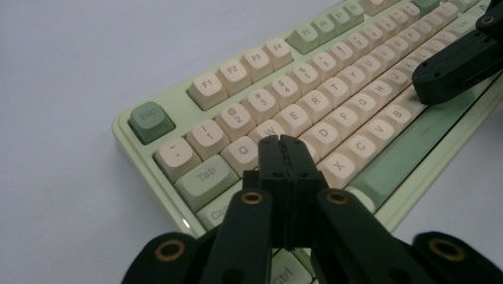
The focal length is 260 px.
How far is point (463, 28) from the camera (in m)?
0.212
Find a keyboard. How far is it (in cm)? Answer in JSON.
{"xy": [314, 85], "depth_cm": 16.7}
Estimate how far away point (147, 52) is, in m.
0.222
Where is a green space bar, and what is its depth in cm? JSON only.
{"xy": [384, 173], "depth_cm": 13.5}
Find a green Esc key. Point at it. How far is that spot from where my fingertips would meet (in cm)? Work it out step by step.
Where the fingertips would meet: at (273, 159), depth ≈ 11.4 cm
Green Esc key: at (151, 123), depth ≈ 13.4 cm
Forward = object depth - fingertip depth = 13.4 - 11.4 = 2.0 cm
Right of the fingertips ≈ -6.2 cm
Down from the fingertips ≈ -1.7 cm
Total distance = √(forward² + right² + down²) = √(2.0² + (-6.2)² + (-1.7)²) = 6.7 cm
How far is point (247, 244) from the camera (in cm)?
5.5
